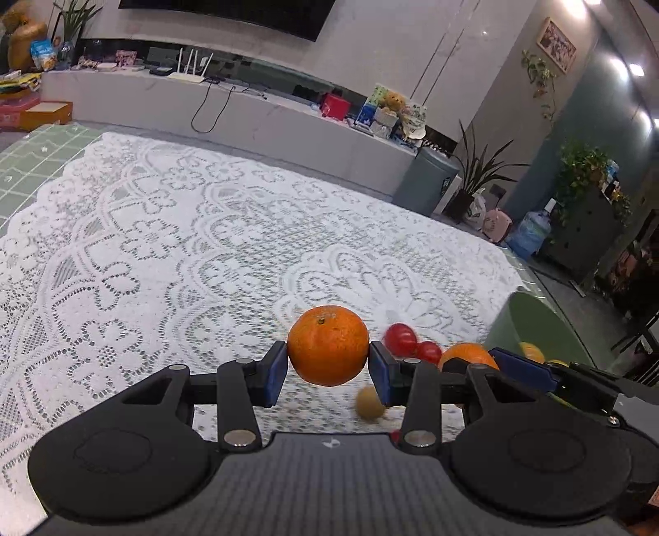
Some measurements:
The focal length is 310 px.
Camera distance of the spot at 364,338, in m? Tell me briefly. The spot at 364,338 sits 0.148 m from the camera.
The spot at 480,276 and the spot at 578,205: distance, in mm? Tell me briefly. The spot at 578,205 lies at a distance from the spot at 480,276 of about 2599 mm.
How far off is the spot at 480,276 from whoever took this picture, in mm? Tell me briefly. Relative to the camera, the spot at 480,276 sits at a depth of 523 mm.
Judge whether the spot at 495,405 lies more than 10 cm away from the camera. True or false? false
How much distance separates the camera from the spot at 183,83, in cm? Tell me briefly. Looking through the camera, the spot at 183,83 is about 122.7 cm away.
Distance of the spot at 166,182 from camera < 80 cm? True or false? true
